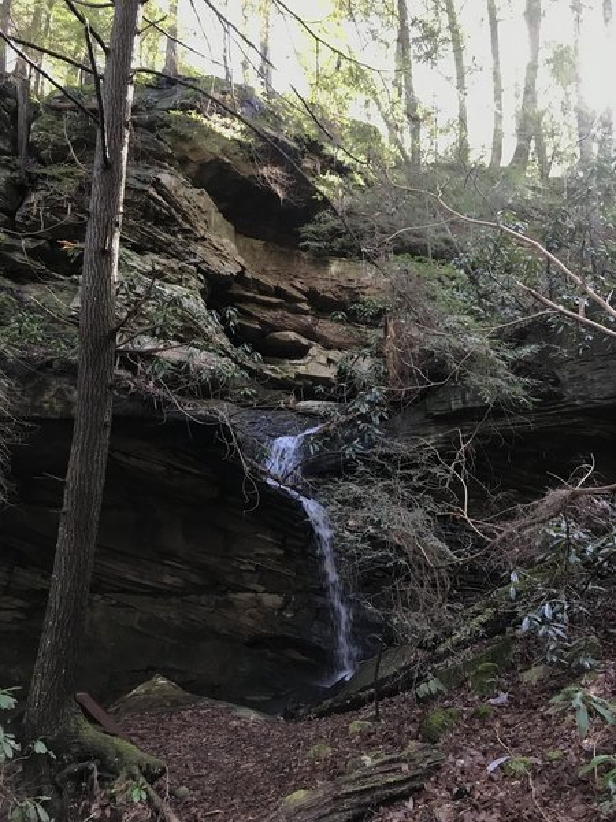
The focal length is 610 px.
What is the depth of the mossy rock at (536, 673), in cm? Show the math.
Edges: (521, 682), (548, 666)
Real size ≈ 26.8 cm
Size in pixels = √((548 - 521)² + (682 - 666)²) = 31 px
Depth = focal length · real size / size in pixels = 610 · 26.8 / 31 = 527.4 cm
